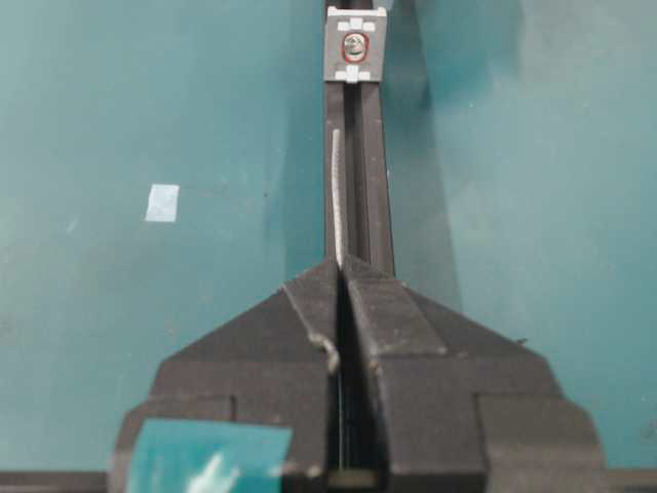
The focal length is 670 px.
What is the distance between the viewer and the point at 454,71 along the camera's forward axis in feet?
0.970

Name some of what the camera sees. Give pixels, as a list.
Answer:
- thin whitish wire (337,196)

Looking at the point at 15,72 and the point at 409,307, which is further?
the point at 15,72

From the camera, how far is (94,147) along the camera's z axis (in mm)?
263

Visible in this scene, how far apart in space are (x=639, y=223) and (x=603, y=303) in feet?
0.136

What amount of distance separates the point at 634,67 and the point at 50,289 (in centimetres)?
26.4

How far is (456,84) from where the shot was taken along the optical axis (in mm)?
291

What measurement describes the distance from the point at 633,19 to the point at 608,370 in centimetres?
19.8

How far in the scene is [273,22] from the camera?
313mm

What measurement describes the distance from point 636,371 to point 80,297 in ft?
0.600

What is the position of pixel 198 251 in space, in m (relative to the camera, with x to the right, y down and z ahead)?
(-0.044, -0.002, 0.235)

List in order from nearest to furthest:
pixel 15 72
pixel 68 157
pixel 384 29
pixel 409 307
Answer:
pixel 409 307
pixel 384 29
pixel 68 157
pixel 15 72

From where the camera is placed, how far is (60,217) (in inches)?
9.54

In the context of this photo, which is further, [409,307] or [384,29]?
[384,29]

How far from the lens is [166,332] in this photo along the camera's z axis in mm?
216

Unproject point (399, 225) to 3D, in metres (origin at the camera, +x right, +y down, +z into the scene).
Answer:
(0.028, -0.011, 0.244)

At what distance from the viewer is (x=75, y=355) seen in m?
0.211

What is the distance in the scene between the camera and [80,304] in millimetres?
222
